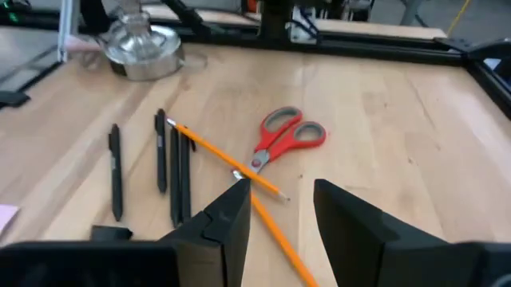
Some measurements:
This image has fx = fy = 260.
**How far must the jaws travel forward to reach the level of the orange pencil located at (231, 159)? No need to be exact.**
roughly 0.17 meters

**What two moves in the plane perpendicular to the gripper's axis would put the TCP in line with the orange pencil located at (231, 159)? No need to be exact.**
0.04 meters left, 0.06 meters down

